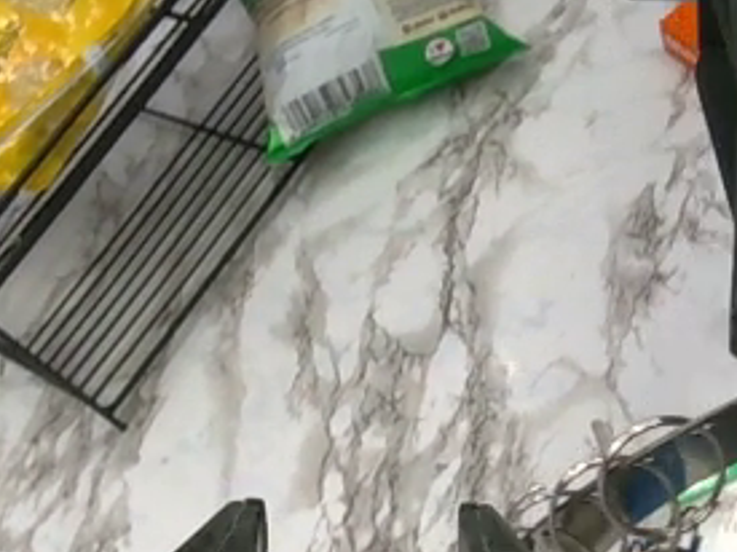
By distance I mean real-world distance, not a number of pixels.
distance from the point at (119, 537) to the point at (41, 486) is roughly 8 centimetres
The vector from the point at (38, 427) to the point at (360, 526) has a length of 26 centimetres.
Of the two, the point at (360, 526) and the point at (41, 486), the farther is the point at (41, 486).
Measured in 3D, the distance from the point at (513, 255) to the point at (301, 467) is 18 centimetres.
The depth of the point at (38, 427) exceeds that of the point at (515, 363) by 11 centimetres.
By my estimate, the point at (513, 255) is 62 centimetres from the camera.
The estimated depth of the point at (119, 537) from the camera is 62 centimetres.
